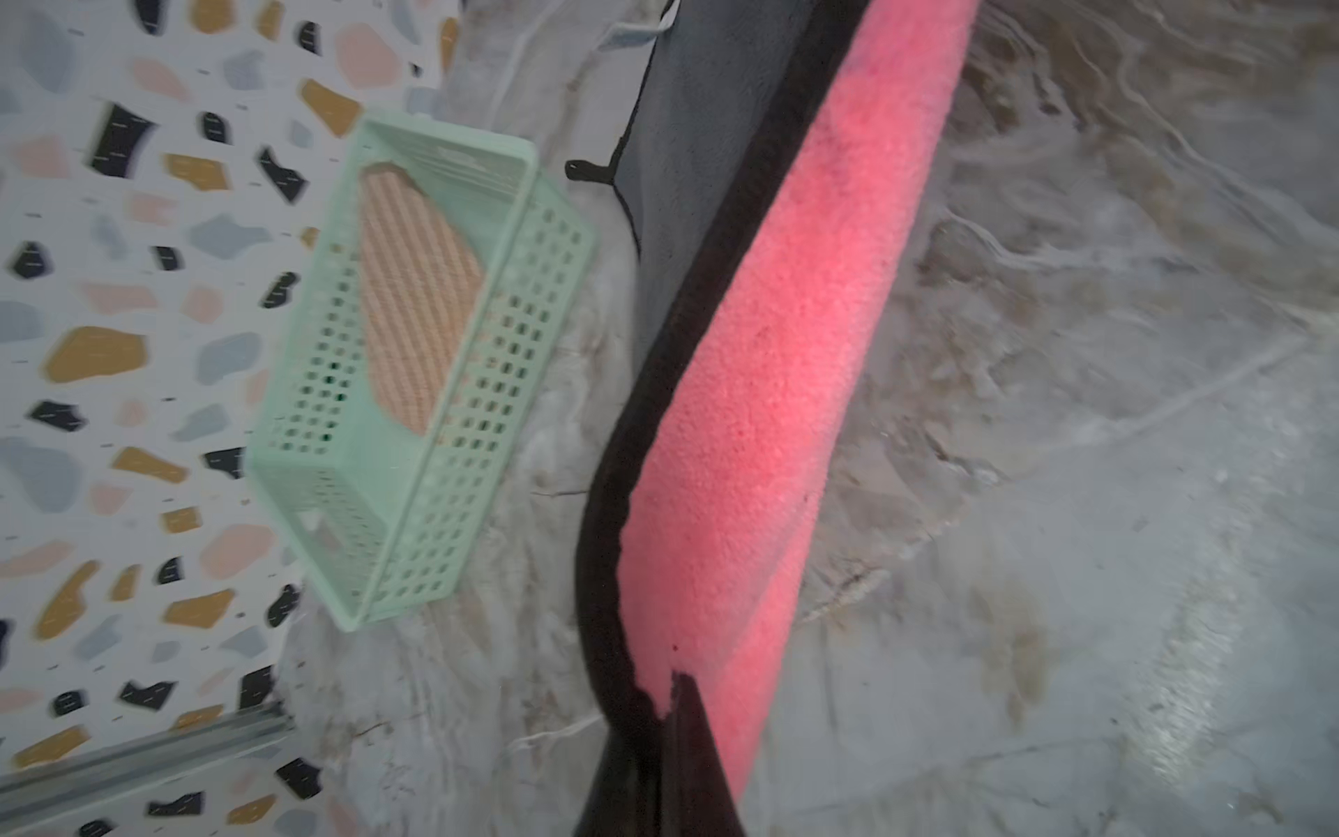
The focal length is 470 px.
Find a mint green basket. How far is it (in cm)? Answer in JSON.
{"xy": [379, 498], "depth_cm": 46.3}
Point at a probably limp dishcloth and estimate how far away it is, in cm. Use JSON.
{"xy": [420, 266], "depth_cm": 39.4}
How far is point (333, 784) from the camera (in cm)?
44.9
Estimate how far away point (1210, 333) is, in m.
0.199
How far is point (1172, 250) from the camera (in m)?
0.208
